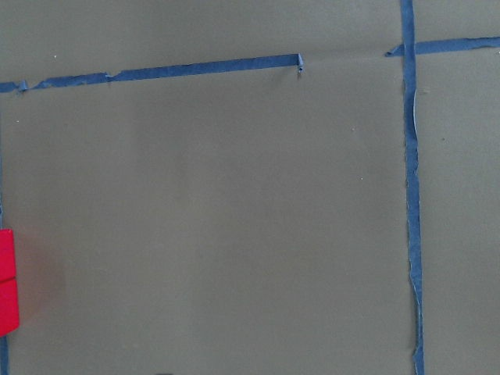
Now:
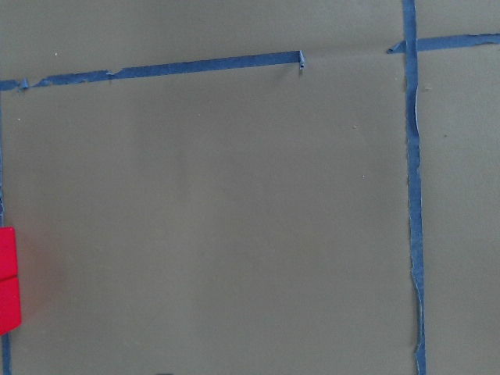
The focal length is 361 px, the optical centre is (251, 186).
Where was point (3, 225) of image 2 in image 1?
[2, 227]
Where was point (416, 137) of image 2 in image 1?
[414, 140]
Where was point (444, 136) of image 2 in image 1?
[443, 139]
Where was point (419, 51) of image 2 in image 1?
[417, 55]
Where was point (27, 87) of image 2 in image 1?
[26, 89]
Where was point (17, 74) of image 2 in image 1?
[16, 76]
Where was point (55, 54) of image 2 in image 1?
[55, 56]
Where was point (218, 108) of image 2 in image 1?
[217, 111]
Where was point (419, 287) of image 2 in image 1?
[418, 289]
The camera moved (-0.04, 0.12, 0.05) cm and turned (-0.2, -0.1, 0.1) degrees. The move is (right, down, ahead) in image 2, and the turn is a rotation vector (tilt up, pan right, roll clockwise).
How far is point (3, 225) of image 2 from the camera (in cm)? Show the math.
Same point in image 1: (2, 227)
Lens distortion: small
Without the rotation = (2, 227) rotated by (0.2, 0.1, -0.1) degrees = (3, 226)
Shift in y = 226 - 225 = 1 px, too small to triangulate
Depth ≈ 36.4 cm
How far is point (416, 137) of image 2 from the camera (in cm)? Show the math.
Same point in image 1: (414, 140)
Lens distortion: small
Without the rotation = (414, 140) rotated by (0.2, 0.1, -0.1) degrees = (415, 138)
Shift in x = 415 - 416 = -1 px, too small to triangulate
Depth ≈ 30.1 cm
